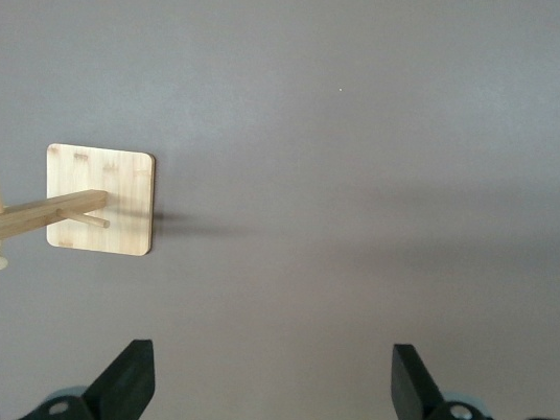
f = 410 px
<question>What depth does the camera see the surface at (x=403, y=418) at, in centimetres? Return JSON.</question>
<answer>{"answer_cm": 13.1}</answer>
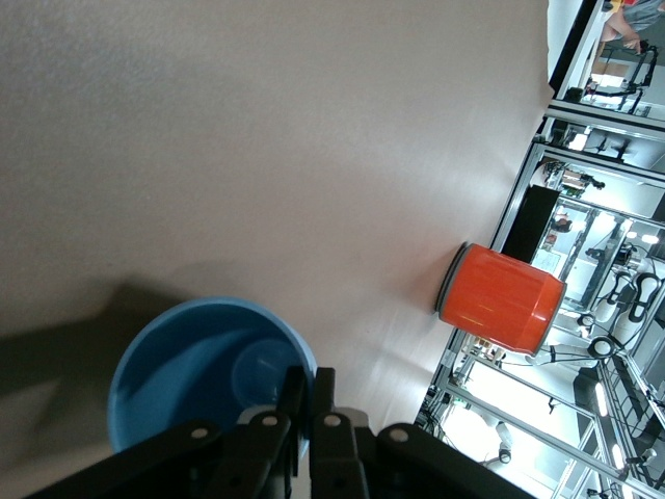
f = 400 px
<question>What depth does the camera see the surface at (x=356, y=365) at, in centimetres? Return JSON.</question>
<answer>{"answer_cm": 50.0}</answer>
